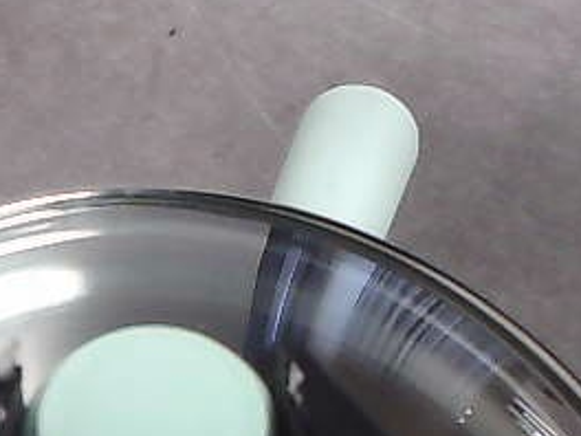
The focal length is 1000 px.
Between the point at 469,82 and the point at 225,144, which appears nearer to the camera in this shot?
the point at 225,144

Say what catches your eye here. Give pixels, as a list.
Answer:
- glass lid [465, 390]

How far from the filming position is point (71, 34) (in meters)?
0.468

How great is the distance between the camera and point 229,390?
110 mm

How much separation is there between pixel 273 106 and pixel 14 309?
0.946 feet

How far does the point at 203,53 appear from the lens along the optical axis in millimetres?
468

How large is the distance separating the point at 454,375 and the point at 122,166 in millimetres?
264

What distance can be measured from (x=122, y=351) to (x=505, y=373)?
0.074 meters

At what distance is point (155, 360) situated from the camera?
112 millimetres

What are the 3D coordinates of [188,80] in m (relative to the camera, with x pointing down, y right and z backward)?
(-0.063, -0.046, -0.451)

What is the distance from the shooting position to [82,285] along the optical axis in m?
0.170

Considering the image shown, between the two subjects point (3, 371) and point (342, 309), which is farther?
point (342, 309)

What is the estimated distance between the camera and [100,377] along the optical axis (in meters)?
0.109

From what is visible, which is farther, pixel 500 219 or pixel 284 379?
pixel 500 219

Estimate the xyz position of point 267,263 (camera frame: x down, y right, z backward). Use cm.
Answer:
(0.8, -0.4, -17.6)

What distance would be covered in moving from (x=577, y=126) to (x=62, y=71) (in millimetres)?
229

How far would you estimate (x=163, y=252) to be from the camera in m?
0.175

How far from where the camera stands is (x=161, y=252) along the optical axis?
175 mm
